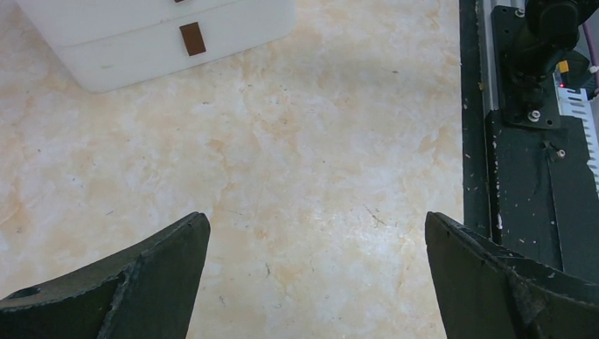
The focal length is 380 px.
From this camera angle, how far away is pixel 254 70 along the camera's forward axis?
46.7cm

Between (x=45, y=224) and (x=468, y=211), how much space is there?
16.98 inches

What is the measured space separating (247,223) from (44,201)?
205mm

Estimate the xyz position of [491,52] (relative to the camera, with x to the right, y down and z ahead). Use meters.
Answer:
(0.254, -0.154, 0.488)

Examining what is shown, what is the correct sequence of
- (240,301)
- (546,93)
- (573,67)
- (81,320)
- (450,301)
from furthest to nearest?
(573,67)
(546,93)
(240,301)
(450,301)
(81,320)

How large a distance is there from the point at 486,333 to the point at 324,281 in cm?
27.7

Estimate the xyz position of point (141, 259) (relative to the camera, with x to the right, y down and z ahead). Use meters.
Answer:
(-0.040, 0.023, 0.098)

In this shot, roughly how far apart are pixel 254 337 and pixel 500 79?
0.413 meters

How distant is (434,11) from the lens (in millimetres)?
524

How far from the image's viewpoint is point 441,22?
516 mm

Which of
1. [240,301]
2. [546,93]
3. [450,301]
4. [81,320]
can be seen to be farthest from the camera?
[546,93]

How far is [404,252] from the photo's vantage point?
0.375 meters

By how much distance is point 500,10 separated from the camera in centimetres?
51.6

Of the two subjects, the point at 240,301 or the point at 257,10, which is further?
the point at 257,10

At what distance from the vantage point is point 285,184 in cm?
40.3

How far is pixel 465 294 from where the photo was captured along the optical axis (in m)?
0.107

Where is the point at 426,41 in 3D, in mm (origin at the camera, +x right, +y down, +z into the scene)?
(170, -171, 500)

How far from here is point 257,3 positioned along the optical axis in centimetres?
42.7

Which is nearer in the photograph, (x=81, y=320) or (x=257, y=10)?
(x=81, y=320)

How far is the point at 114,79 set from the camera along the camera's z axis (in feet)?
1.424

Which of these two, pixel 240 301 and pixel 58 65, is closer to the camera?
pixel 240 301

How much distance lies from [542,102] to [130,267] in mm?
497

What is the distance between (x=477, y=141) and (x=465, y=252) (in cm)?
38.0
